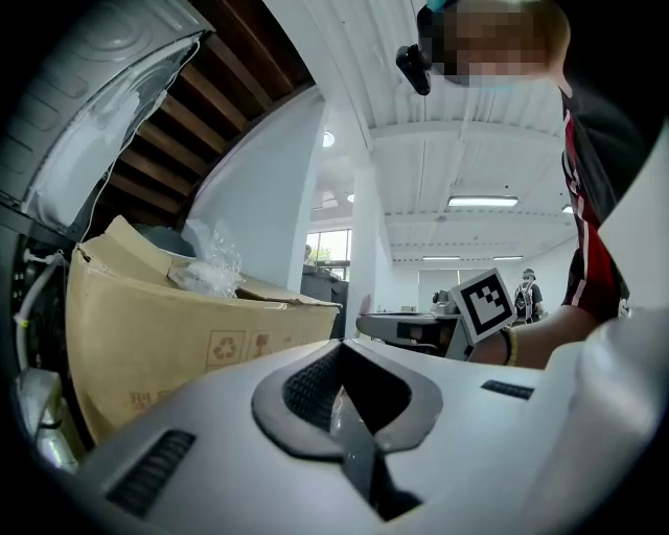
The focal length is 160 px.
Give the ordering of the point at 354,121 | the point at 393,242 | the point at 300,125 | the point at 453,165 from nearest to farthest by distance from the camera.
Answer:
the point at 300,125 < the point at 354,121 < the point at 453,165 < the point at 393,242

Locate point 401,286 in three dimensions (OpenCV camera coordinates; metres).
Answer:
(2.407, 0.810, 5.501)

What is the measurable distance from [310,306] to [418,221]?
3.335 m

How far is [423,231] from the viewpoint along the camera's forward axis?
3725mm

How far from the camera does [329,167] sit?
215.2cm

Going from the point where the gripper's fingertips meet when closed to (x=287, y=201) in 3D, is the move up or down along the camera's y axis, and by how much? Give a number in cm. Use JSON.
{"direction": "up", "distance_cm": 38.0}

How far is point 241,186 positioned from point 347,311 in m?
1.354

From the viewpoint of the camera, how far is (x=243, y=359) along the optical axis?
191 mm

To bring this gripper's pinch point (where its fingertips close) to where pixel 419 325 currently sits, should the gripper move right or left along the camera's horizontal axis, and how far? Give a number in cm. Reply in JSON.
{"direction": "right", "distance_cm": 8.8}

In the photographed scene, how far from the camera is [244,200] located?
0.929 metres

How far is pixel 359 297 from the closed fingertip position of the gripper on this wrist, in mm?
1324

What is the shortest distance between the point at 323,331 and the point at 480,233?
485.4 centimetres

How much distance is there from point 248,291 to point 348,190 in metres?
2.749

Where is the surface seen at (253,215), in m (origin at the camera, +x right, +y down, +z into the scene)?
(-0.481, -0.286, 0.837)

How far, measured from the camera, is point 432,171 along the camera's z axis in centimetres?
188.3

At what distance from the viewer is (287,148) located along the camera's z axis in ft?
2.988

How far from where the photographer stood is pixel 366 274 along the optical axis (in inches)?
55.89

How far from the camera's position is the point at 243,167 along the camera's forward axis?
1098 mm

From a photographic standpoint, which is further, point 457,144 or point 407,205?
point 407,205

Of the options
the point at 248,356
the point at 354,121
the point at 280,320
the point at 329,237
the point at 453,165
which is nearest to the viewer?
the point at 248,356

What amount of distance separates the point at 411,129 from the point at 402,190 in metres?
1.215

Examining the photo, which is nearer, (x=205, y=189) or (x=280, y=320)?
(x=280, y=320)

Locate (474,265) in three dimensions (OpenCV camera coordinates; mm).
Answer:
(4540, 39, 4234)

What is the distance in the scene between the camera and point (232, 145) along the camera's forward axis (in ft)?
3.441

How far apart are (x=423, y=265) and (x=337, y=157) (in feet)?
15.606

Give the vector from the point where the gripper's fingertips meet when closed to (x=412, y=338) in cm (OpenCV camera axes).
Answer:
(8.1, 3.2, 5.4)

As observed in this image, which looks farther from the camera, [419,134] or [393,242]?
[393,242]
